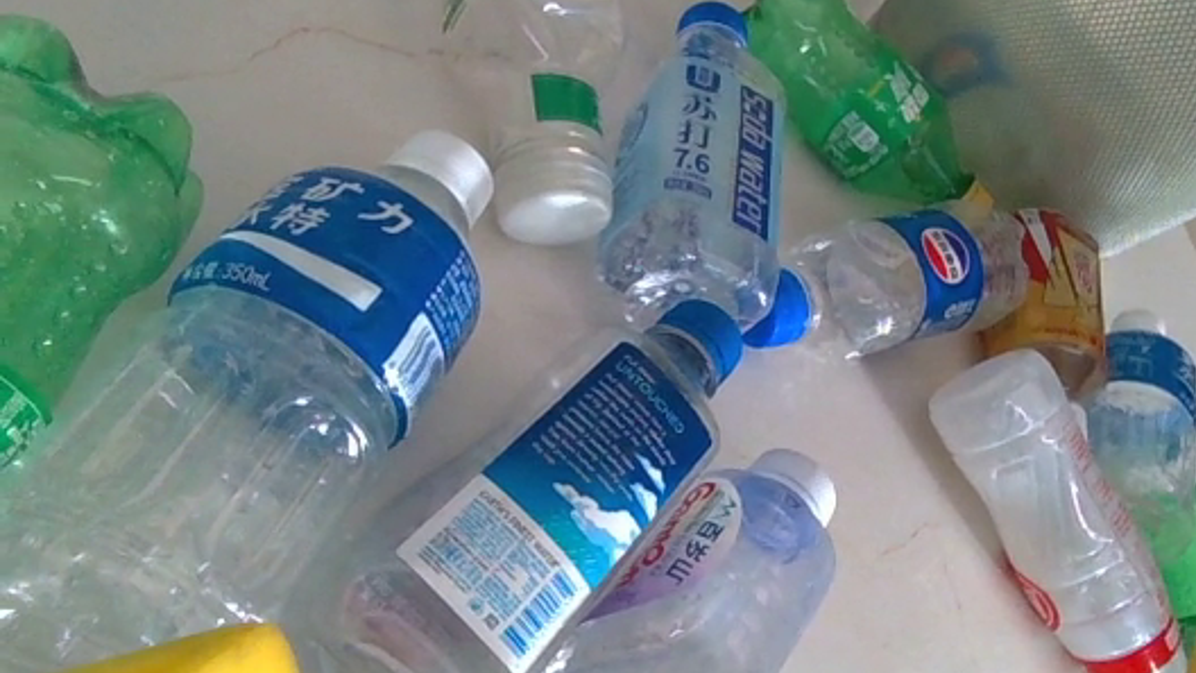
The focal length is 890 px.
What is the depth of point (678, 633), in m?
0.214
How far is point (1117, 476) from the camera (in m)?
0.424
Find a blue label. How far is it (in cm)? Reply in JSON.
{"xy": [334, 245], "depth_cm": 20.5}
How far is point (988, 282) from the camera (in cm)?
39.2
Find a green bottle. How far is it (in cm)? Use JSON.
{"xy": [864, 109], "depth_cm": 41.8}
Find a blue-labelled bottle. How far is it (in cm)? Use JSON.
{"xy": [696, 173], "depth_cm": 30.5}
